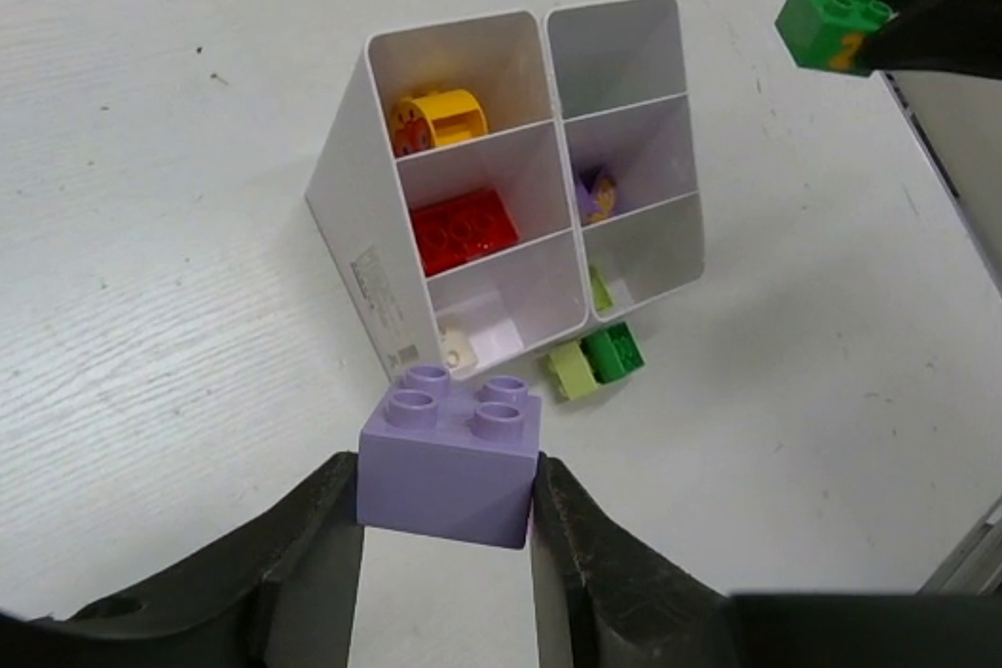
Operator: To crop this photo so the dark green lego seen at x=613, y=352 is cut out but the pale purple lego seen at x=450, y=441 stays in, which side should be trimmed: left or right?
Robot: Right
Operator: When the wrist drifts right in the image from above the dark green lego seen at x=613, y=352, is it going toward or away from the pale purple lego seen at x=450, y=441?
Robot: Away from
